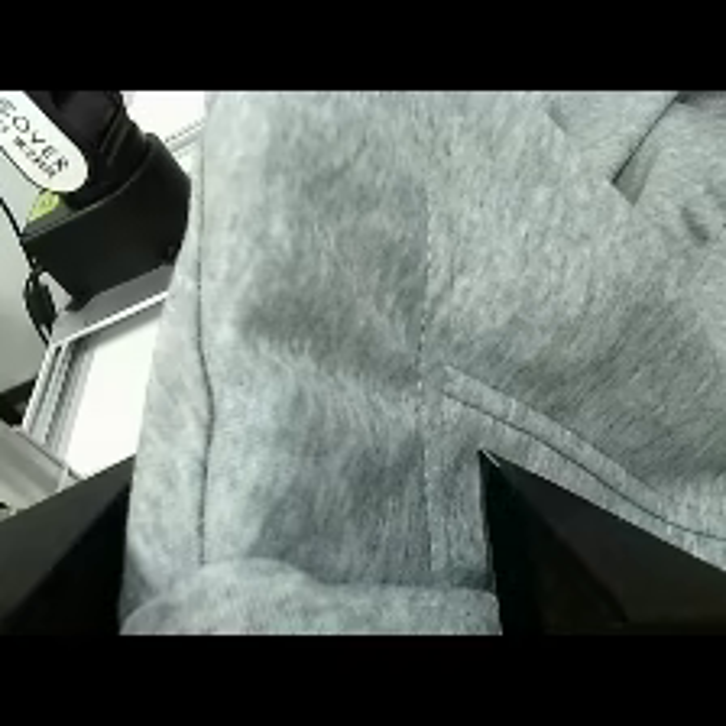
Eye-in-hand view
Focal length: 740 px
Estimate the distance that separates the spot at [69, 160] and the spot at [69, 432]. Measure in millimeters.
203 millimeters

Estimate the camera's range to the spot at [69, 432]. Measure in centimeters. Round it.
57 centimeters

